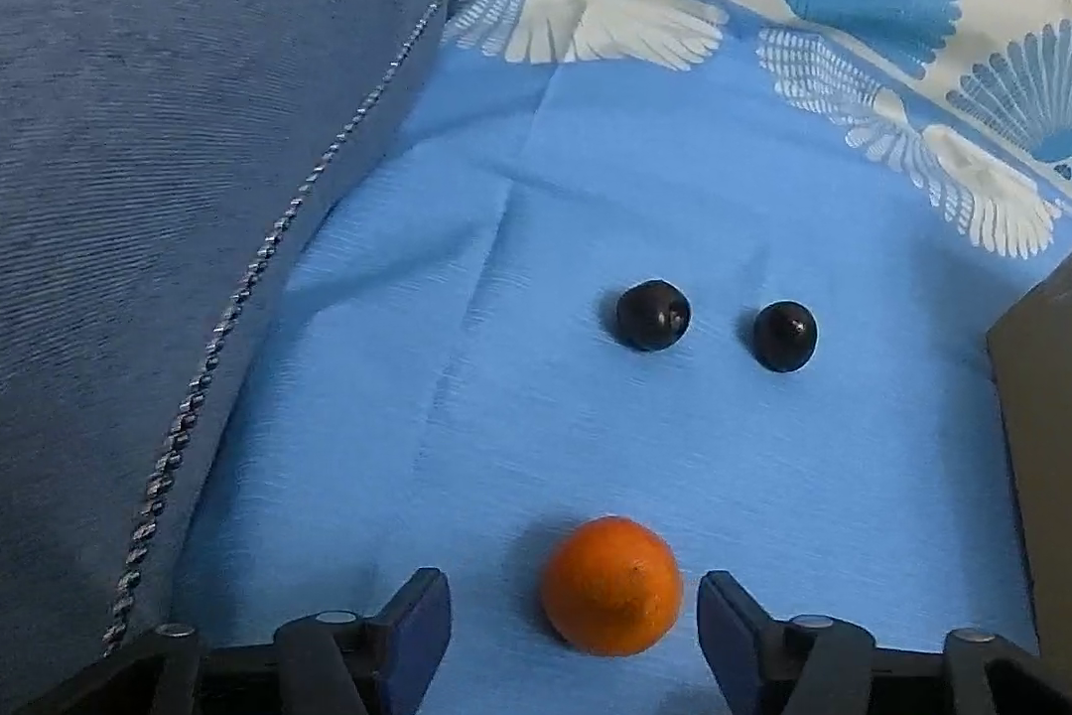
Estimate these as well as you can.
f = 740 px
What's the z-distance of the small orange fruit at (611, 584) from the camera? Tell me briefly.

Its depth is about 7.4 in.

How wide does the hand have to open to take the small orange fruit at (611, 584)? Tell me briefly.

Best guess: 1.5 in.

